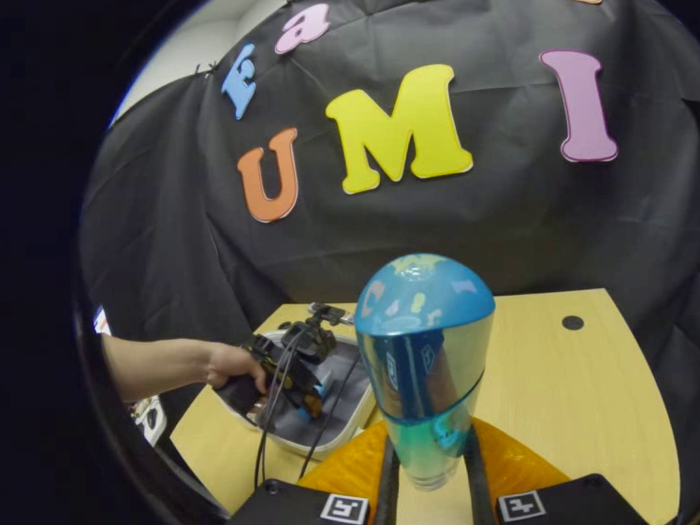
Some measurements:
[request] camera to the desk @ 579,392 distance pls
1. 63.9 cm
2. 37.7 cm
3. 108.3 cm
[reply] 2
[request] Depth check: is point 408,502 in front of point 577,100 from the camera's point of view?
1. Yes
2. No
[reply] 1
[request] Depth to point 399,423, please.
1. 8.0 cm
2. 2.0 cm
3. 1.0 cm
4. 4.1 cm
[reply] 1
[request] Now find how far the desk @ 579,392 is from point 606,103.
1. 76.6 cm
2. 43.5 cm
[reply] 1
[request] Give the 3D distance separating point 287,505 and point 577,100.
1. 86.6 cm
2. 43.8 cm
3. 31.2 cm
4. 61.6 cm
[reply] 1
